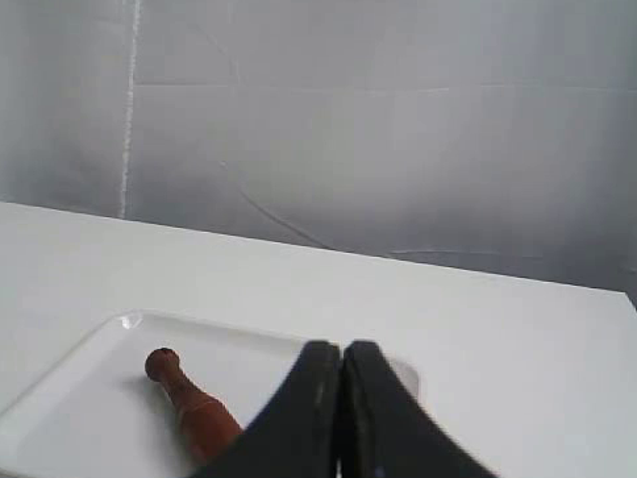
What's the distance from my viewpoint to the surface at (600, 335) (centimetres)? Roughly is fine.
62 centimetres

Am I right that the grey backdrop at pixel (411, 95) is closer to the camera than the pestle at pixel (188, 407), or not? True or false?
false

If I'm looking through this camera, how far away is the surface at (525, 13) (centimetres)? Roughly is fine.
70 centimetres

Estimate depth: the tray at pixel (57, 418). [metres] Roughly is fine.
0.43 metres

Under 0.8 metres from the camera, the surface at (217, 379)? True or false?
true

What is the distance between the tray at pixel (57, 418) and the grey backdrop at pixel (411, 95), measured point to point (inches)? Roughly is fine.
20 inches

